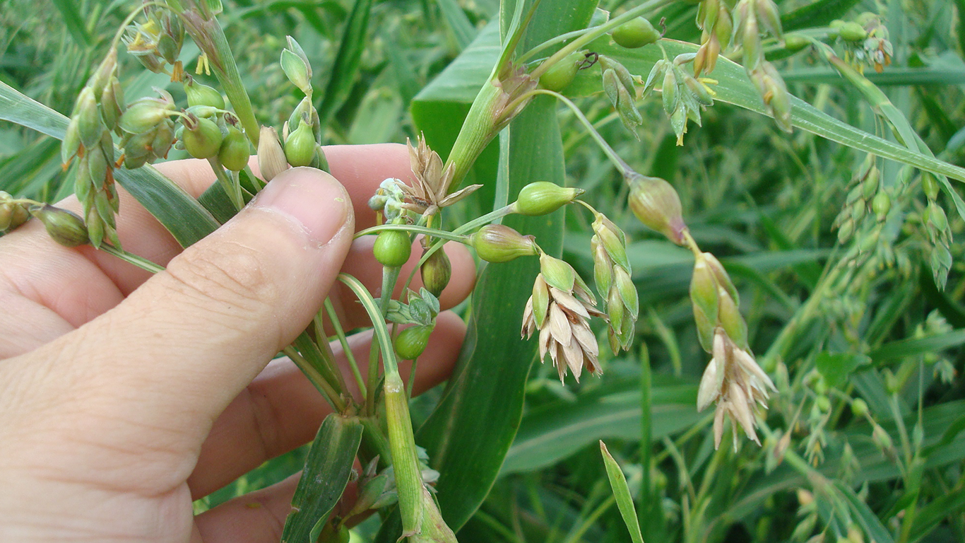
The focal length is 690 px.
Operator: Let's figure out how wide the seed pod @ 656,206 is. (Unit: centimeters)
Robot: ~0.8 centimeters.
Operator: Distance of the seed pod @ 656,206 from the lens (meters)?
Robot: ~0.119 meters.
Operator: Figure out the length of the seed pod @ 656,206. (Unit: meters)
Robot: ~0.015 meters.
